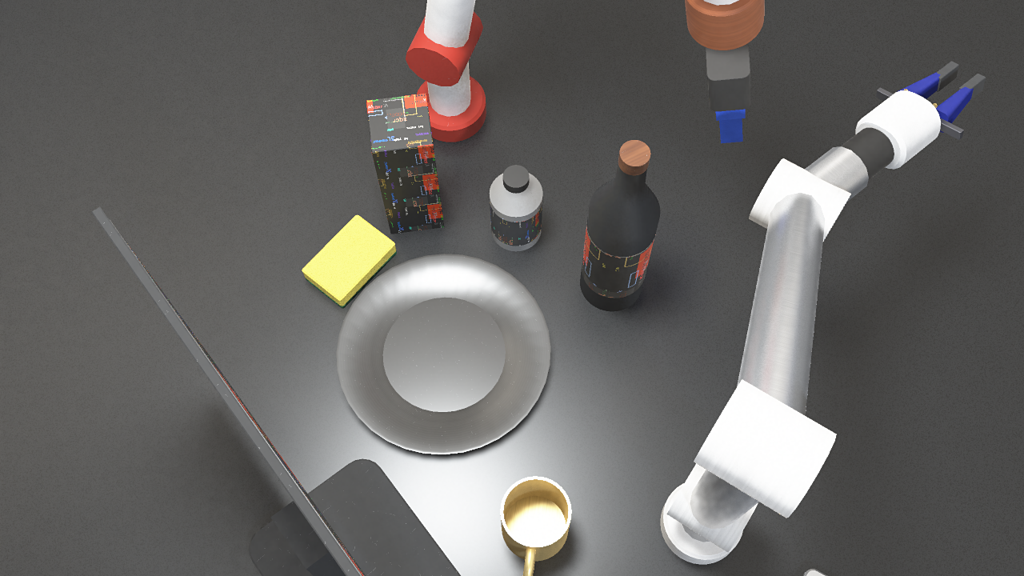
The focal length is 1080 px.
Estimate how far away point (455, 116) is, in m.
1.378
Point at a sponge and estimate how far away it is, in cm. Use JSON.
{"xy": [350, 261], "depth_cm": 130.3}
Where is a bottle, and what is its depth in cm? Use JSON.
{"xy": [620, 233], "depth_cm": 112.7}
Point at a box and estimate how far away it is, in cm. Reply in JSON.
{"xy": [406, 162], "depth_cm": 120.0}
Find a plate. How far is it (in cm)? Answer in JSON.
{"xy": [443, 354], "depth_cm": 127.8}
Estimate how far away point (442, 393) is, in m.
1.258
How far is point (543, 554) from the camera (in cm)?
115.3
